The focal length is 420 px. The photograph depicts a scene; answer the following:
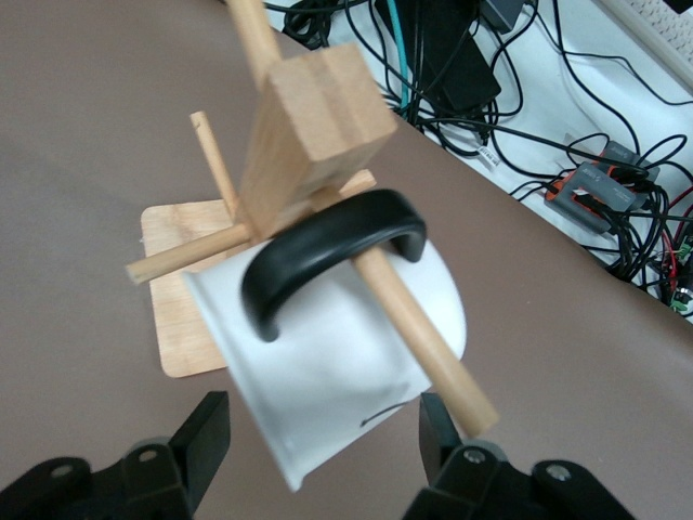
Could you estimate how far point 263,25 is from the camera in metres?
0.133

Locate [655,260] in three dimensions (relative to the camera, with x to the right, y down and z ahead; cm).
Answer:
(44.0, -0.6, 59.9)

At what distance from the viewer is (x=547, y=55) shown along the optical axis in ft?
2.005

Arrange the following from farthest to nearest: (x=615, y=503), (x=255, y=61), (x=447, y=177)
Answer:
(x=447, y=177) > (x=255, y=61) > (x=615, y=503)

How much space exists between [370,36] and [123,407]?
0.485 m

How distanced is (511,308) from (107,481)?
0.482 m

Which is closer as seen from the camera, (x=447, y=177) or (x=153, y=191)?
(x=153, y=191)

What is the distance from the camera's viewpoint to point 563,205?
557 mm

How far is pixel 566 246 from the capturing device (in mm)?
558

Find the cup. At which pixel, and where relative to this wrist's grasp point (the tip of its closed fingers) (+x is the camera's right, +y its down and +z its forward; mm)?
(348, 359), offset (10, -31, -26)

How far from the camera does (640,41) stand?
67.9cm

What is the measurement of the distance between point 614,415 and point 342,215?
0.581 meters

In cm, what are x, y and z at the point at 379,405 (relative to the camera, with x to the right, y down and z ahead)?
(1.0, 4.9, 14.5)

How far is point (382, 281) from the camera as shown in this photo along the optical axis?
0.386 feet

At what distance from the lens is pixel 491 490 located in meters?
0.100

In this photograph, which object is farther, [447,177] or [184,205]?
[447,177]

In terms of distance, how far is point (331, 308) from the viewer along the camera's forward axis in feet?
0.455

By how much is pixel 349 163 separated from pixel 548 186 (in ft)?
1.718
